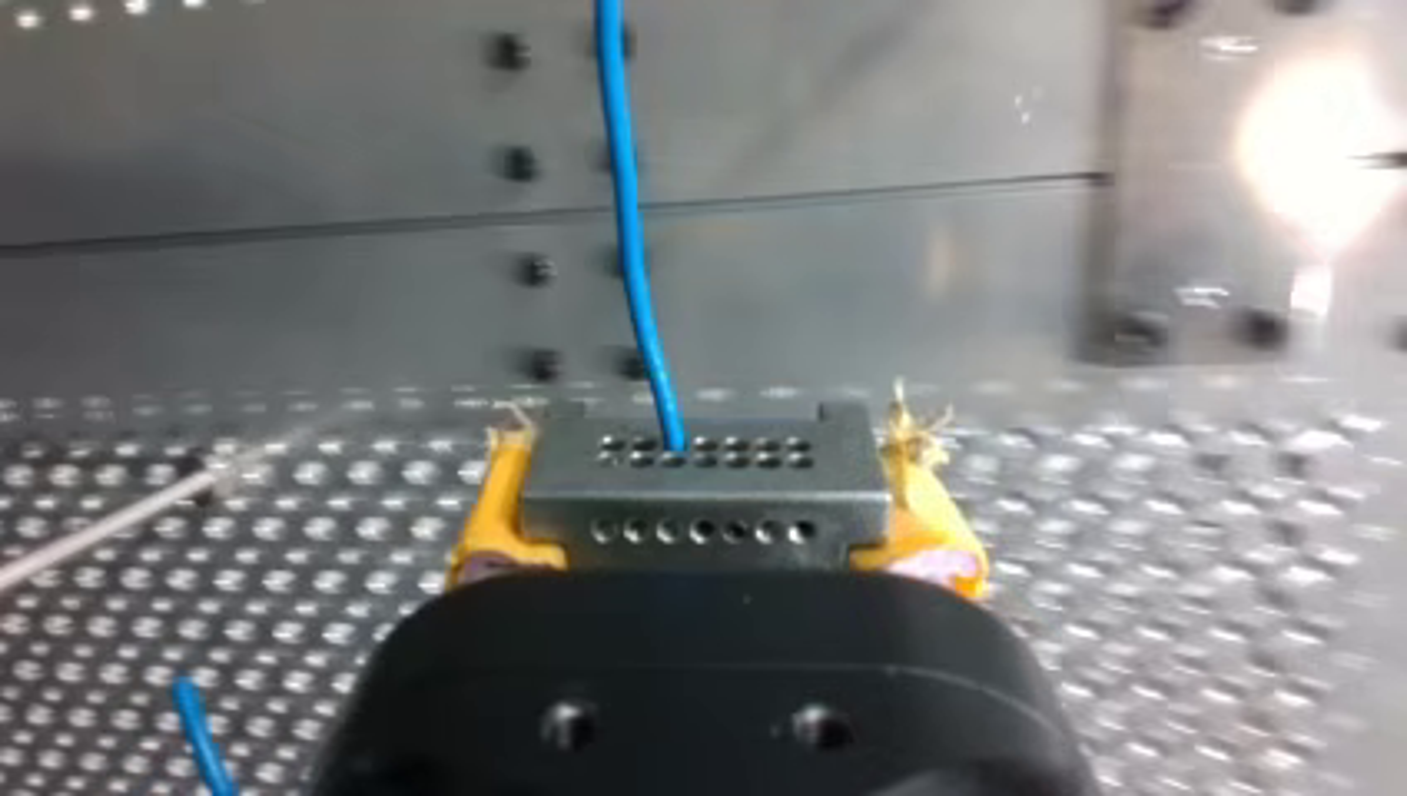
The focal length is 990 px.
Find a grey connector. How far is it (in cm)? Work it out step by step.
Position in the image: (698, 482)
Opposite edges: (525, 487), (887, 483)
Apparent span = sqrt((887 - 525)^2 + (487 - 483)^2) = 362 px
Actual span: about 4.3 cm
Distance from the camera = focal length * actual span / apparent span = 990 * 4.3 / 362 = 11.8 cm
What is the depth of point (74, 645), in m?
0.384
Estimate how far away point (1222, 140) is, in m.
0.252
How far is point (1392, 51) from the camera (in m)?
0.241
